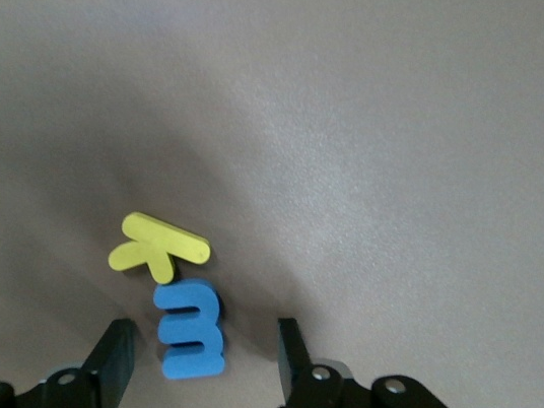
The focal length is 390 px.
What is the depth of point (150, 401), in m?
0.154
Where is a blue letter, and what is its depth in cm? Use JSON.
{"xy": [192, 330], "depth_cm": 14.4}
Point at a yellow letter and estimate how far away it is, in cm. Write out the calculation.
Position in the image: (158, 245)
Edge pixels: (152, 275), (171, 225)
Apparent span = √((171 - 152)² + (275 - 225)²) = 53 px
True span ≈ 2.0 cm
Depth = focal length × true span / apparent span = 390 × 2.0 / 53 = 14.7 cm
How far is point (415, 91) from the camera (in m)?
0.147
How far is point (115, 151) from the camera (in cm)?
14.5
